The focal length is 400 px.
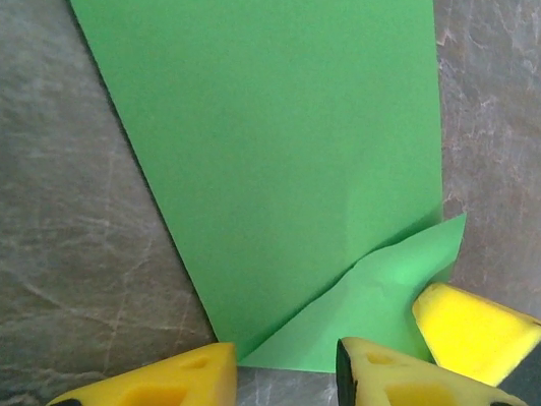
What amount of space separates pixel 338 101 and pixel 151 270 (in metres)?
0.065

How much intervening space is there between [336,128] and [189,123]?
0.145 feet

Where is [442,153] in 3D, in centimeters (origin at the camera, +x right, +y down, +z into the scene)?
(6.5, -1.9, 14.9)

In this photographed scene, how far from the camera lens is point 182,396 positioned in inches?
2.74

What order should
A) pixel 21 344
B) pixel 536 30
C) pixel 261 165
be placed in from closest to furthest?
pixel 21 344, pixel 261 165, pixel 536 30

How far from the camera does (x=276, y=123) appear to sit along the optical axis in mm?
96

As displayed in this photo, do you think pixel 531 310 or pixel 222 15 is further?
pixel 531 310

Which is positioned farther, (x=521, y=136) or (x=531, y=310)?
(x=531, y=310)

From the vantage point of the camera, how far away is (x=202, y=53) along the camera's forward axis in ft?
0.268

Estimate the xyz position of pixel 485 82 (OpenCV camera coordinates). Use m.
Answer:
(0.089, -0.050, 0.163)

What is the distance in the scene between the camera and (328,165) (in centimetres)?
11.0

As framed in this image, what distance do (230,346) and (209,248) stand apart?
0.074 ft

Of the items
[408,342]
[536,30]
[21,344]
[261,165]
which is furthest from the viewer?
[536,30]

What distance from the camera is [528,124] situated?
0.200 m

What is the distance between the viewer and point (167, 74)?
0.254 ft

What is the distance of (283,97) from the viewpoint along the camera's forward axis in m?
0.096

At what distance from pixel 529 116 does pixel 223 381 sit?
0.201 meters

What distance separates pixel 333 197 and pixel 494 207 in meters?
0.117

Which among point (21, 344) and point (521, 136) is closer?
point (21, 344)

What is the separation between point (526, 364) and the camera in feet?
0.376

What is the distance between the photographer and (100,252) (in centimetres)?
7.4

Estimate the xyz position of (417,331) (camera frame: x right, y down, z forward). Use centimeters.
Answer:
(5.7, 5.0, 15.3)

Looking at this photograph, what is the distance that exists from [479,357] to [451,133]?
0.263 feet
